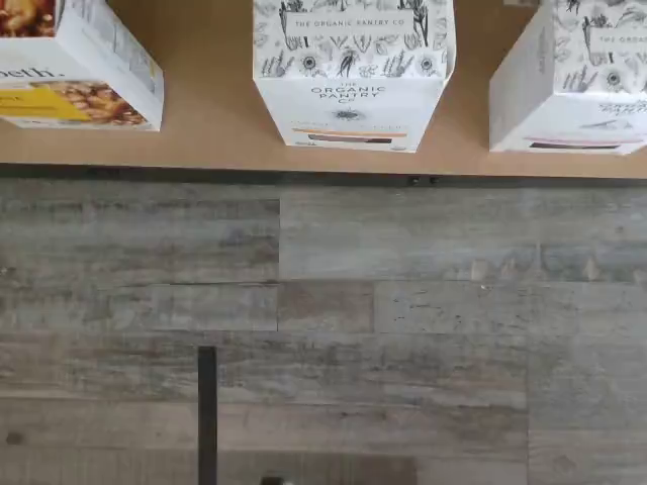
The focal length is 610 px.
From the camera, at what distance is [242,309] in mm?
620

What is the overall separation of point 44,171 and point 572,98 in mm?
510

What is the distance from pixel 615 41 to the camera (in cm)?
36.8

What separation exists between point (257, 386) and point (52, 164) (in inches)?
11.32

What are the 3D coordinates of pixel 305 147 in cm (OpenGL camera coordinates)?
(-2.4, 9.7, -55.3)

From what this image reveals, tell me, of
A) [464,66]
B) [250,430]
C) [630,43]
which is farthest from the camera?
[250,430]

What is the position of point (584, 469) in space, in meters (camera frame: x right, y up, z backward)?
(0.244, -0.208, -0.594)

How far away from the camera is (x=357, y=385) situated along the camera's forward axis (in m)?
0.610

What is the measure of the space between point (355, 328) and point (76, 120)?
320mm

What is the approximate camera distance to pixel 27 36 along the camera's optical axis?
361 millimetres

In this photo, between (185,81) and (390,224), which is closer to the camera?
(185,81)

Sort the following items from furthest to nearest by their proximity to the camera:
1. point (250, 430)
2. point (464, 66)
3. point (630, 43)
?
point (250, 430), point (464, 66), point (630, 43)

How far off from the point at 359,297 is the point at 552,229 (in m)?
0.205

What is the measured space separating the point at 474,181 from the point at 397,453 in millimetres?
279

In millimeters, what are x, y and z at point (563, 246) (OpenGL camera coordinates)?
(231, 8, -611)

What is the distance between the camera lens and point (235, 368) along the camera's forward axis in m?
0.616

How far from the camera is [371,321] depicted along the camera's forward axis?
0.613 meters

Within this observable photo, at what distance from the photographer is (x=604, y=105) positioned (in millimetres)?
390

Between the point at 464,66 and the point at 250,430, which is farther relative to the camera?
the point at 250,430

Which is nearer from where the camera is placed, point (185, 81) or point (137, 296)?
point (185, 81)

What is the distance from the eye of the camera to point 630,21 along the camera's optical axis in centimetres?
36.8

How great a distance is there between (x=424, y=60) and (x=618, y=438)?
433 millimetres

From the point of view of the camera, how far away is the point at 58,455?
619 millimetres
